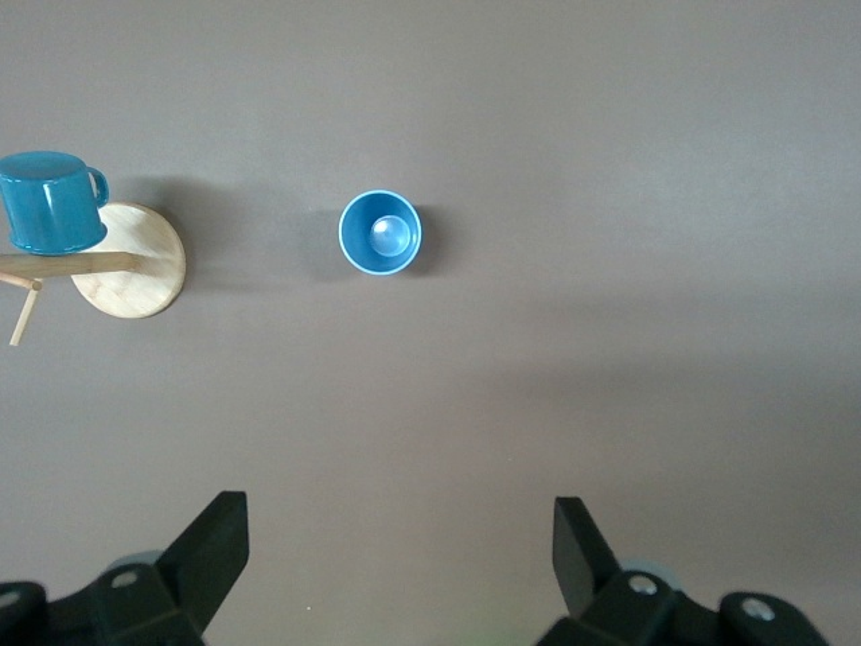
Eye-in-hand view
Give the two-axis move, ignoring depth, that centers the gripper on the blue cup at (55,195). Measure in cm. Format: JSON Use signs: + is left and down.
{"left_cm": 30.7, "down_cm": -14.9}
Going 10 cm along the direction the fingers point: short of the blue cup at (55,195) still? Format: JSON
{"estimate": true}
